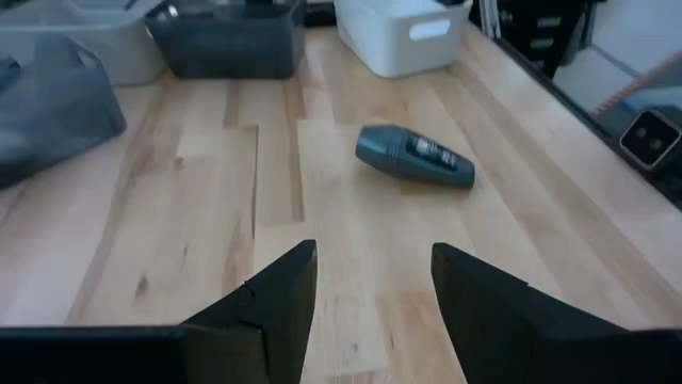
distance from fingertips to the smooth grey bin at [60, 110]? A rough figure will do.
39 centimetres.

